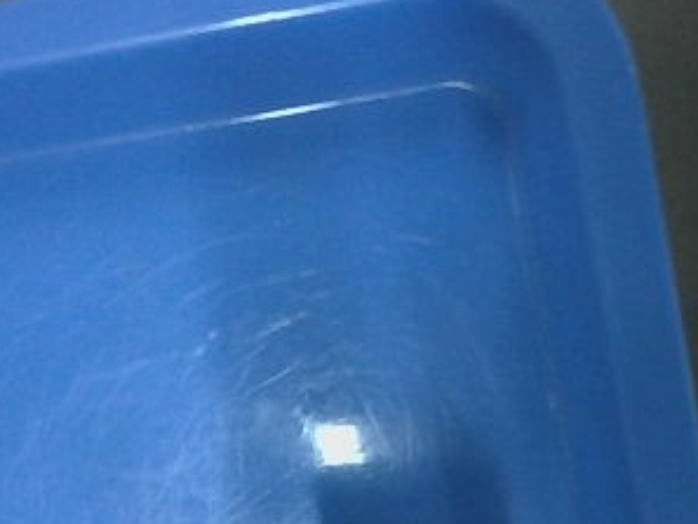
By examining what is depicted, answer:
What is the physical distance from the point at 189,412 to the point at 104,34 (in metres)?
0.080

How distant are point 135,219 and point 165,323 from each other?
2.4 cm

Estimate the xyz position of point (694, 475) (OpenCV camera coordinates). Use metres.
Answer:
(0.066, 0.041, 0.201)

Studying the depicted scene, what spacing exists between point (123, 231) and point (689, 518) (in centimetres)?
13.4

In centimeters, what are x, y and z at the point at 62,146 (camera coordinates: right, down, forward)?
(-6.2, -2.5, 24.6)

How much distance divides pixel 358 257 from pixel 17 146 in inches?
3.05

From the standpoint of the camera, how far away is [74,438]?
0.796ft

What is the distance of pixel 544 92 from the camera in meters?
0.217

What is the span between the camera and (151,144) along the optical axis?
244 mm

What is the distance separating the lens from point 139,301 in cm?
24.3

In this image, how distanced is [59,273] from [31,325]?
13mm

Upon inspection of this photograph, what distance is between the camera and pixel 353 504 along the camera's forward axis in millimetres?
235

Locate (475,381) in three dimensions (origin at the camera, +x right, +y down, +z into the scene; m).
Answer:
(0.027, 0.026, 0.233)

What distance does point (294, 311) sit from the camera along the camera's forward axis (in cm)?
23.9

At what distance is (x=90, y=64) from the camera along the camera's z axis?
0.220 metres

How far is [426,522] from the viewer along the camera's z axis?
0.763ft

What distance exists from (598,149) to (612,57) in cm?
1.7

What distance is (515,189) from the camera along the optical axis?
234 millimetres
